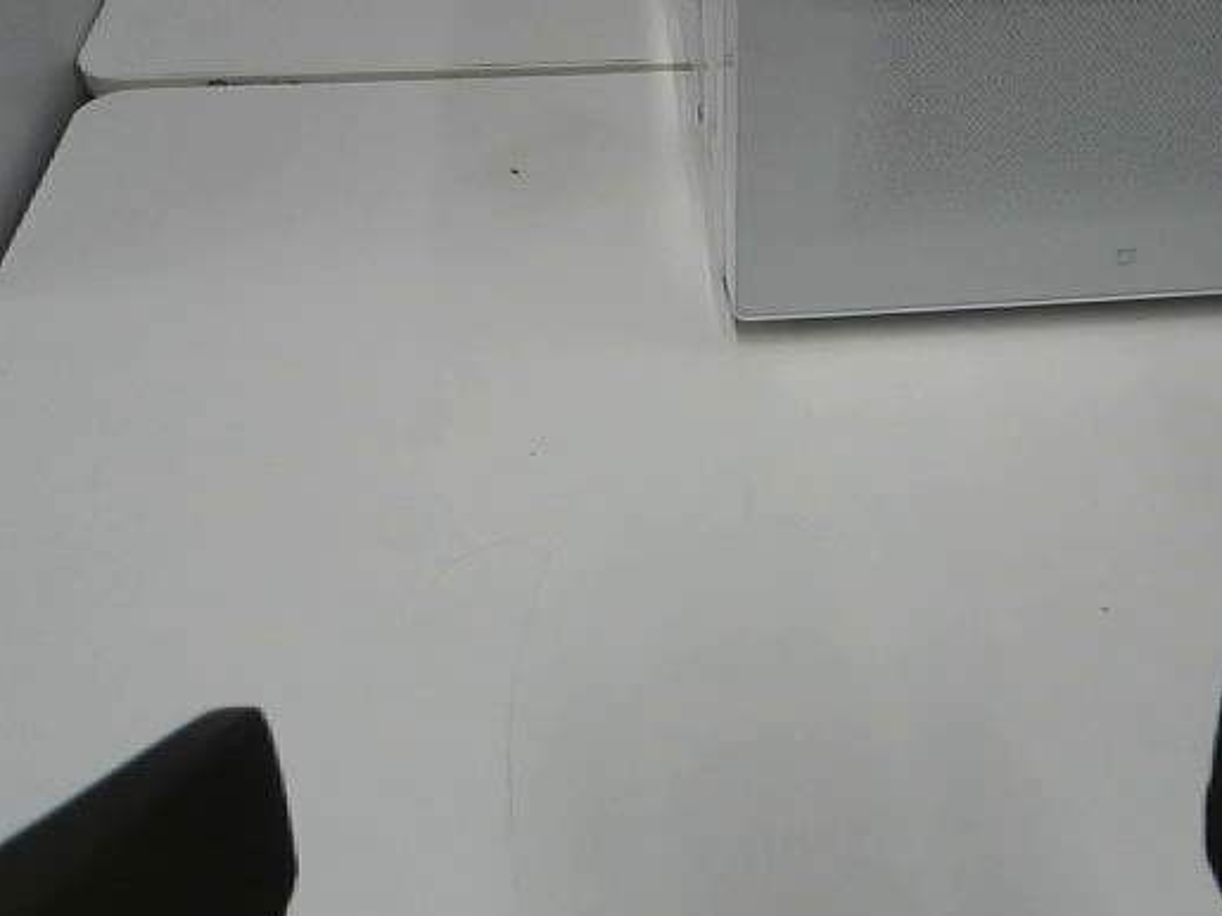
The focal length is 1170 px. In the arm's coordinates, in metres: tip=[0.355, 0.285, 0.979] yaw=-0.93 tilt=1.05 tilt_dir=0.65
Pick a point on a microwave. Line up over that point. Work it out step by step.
Microwave: at (907, 155)
Where the gripper would land: below the picture
Offset right in the picture ≈ 0.068 m
Offset up in the picture ≈ 0.379 m
Picture right, in the arm's axes = (cos(yaw), sin(yaw)) = (cos(-0.93), sin(-0.93)) = (0.598, -0.802)
Picture up, in the arm's axes = (-sin(yaw), cos(yaw)) = (0.802, 0.598)
Move = offset right × picture right + offset up × picture up = 0.068 × (0.598, -0.802) + 0.379 × (0.802, 0.598) = (0.345, 0.172) m
Target = tip + move = (0.355, 0.285) + (0.345, 0.172) = (0.700, 0.457) m
Length of the move = √(0.345² + 0.172²) = 0.385 m
Already lined up (within 0.02 m)? 0.385 ≥ 0.02, so no
